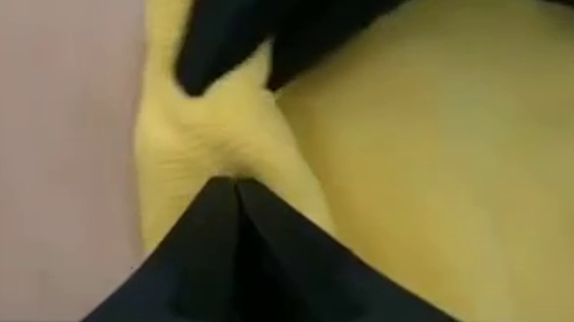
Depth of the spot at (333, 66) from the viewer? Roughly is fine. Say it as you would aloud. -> six inches
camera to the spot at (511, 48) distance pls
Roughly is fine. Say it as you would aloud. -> seven inches
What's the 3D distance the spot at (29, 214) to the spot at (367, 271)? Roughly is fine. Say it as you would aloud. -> three inches
